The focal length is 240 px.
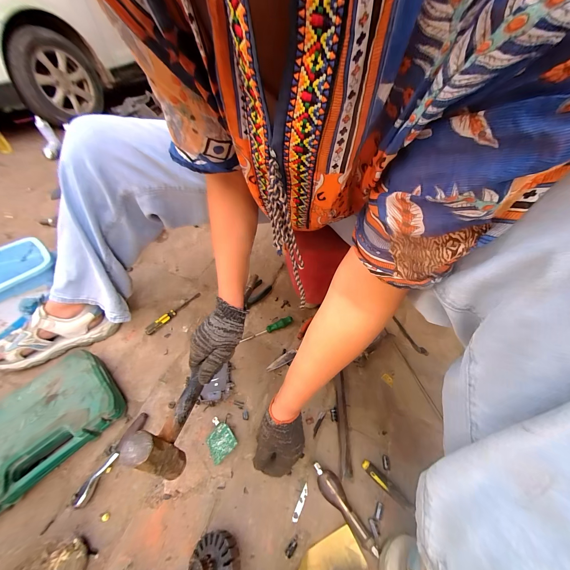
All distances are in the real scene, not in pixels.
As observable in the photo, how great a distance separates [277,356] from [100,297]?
0.420 m

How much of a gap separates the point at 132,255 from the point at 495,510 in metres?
0.652

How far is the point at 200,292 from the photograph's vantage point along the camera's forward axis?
0.722 metres

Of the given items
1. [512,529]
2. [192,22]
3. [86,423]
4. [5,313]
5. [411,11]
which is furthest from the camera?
[5,313]

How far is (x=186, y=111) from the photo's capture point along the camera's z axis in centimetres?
25.9

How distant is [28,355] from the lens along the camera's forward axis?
57.1 cm

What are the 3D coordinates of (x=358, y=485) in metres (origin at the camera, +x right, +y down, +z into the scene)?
(0.121, 0.328, 0.398)

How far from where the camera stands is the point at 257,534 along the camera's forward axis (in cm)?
36.9

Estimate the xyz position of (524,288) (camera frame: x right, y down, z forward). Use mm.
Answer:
(148, 2, 151)

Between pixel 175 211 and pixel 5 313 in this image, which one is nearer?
pixel 175 211

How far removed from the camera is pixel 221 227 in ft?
1.256

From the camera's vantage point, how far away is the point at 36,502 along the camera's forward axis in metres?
0.410

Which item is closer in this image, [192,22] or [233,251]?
[192,22]

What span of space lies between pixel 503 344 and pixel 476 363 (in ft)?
0.108

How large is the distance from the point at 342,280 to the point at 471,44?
204 mm

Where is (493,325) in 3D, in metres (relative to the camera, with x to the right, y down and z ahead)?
(0.150, 0.029, 0.175)

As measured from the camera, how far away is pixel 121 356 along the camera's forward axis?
1.949 ft

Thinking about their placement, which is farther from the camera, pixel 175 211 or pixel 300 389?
pixel 175 211

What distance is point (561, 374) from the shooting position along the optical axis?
13.7 cm

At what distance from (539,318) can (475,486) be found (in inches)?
6.19

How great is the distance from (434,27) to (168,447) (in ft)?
1.493

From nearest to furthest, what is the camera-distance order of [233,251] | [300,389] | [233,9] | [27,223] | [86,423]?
[233,9]
[300,389]
[233,251]
[86,423]
[27,223]

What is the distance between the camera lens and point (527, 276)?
0.148 m
